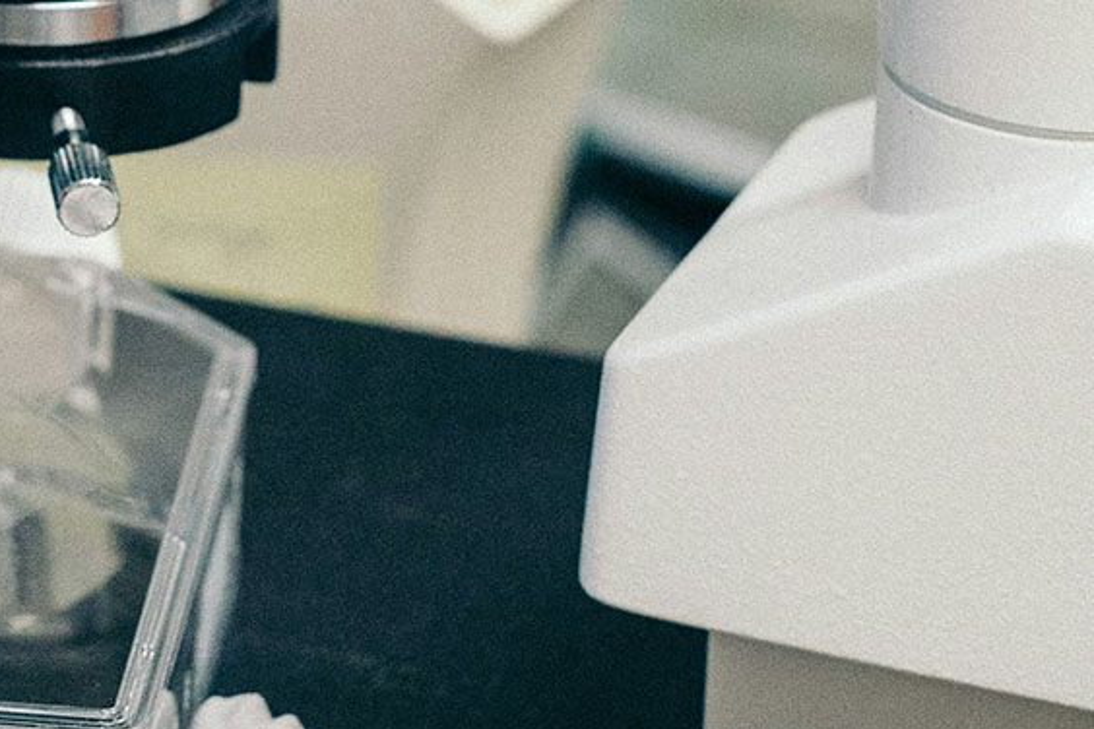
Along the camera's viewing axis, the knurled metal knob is 42 cm out.
